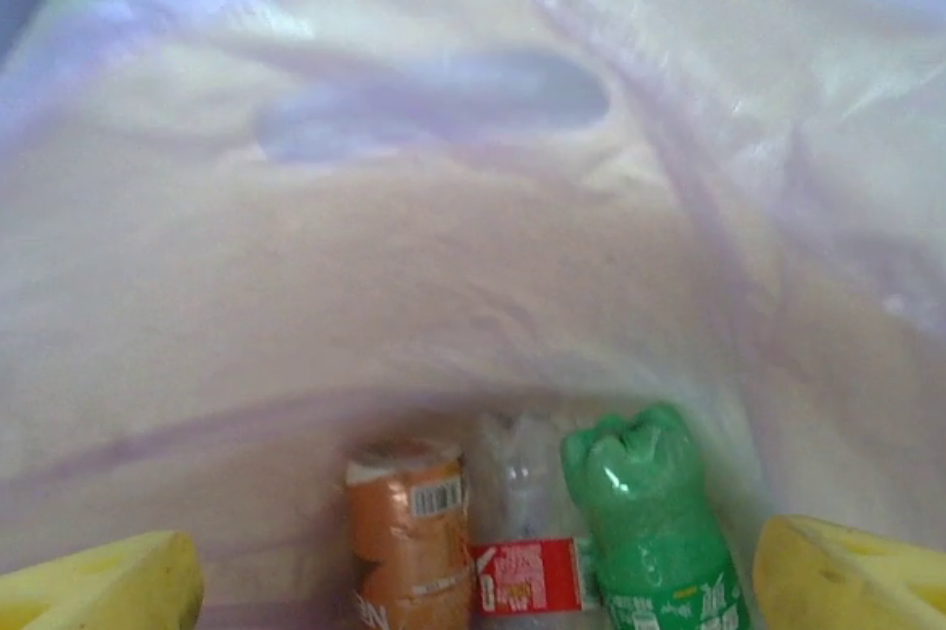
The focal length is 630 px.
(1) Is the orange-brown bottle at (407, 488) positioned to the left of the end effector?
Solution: yes
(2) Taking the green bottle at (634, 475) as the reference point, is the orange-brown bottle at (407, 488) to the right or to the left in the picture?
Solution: left
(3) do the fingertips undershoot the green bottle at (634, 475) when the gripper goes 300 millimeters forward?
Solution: no
